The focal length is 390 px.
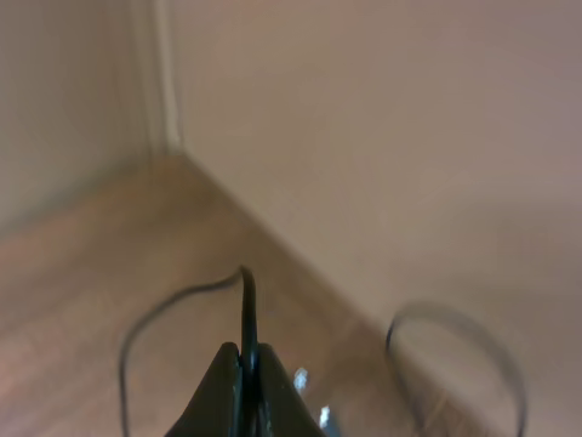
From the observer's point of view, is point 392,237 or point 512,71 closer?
point 512,71

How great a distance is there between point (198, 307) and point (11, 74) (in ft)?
1.057

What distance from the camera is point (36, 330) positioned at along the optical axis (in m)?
0.409

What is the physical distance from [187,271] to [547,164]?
1.242 ft

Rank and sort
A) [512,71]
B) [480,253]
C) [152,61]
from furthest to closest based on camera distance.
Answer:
[152,61] → [480,253] → [512,71]

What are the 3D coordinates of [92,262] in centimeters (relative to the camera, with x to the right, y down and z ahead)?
(-24.8, 5.5, 46.7)

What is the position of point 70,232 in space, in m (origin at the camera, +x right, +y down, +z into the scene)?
(-0.289, 0.018, 0.487)

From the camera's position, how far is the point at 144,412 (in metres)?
0.383

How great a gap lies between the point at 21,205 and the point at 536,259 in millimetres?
563

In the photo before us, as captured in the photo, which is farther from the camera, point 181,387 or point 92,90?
point 92,90

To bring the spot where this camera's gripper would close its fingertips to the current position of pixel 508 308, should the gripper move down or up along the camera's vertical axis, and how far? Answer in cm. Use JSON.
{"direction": "down", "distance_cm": 3.8}

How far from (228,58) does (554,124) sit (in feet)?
0.966

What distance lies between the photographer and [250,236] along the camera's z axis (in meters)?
0.529

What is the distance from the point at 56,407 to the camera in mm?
371

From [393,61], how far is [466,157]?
83 mm

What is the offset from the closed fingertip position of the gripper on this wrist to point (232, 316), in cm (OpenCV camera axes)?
(-5.9, 8.0, 36.5)

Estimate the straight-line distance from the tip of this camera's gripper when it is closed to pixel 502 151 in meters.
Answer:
0.236

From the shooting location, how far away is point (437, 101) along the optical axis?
0.277m

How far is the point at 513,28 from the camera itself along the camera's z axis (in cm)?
22.5

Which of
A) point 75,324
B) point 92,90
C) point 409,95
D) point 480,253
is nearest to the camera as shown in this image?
point 409,95

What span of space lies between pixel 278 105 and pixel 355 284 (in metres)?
0.223

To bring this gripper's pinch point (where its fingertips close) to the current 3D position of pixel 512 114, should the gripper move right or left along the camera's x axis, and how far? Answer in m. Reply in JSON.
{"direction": "right", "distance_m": 0.142}

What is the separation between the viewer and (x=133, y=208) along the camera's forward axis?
0.525 m

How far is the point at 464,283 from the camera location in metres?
0.353

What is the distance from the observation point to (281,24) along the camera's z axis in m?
0.331

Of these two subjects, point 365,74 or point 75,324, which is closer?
point 365,74

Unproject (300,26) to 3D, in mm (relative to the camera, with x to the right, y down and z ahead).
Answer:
(7, -156, 319)
